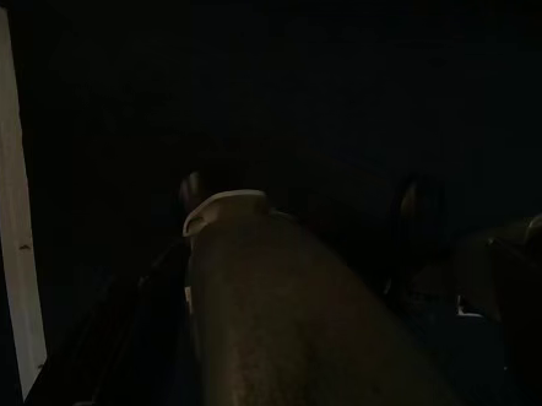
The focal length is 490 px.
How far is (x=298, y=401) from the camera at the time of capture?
115mm

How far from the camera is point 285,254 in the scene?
186 mm

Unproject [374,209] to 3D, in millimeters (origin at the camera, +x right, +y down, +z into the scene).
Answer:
(130, 8, 604)

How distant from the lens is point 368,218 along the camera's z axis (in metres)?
0.604

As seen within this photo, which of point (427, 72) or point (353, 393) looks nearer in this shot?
point (353, 393)

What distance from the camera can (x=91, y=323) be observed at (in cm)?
8.0

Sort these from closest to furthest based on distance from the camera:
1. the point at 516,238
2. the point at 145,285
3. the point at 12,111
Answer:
the point at 145,285 → the point at 516,238 → the point at 12,111

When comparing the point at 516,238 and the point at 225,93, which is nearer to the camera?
the point at 516,238

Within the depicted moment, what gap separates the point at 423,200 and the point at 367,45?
0.661 ft

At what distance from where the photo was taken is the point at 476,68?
0.600 metres

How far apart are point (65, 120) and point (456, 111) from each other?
0.456 m

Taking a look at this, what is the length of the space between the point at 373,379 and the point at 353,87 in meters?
0.503

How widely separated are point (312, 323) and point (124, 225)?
18.30 inches

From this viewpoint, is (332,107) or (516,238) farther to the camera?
(332,107)

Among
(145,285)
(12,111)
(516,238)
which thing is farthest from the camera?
(12,111)

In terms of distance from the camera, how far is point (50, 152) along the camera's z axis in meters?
0.553

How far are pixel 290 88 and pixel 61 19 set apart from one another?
0.251m

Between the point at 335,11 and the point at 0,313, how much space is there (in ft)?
1.653

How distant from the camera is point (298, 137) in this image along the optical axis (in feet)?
1.903

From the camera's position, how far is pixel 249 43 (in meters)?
0.561

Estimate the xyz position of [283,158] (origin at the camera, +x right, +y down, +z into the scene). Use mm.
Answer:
(17, -51, 581)

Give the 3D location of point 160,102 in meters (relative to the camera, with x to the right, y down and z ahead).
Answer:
(-0.120, -0.110, 0.557)

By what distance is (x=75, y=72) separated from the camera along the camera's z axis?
0.545 meters
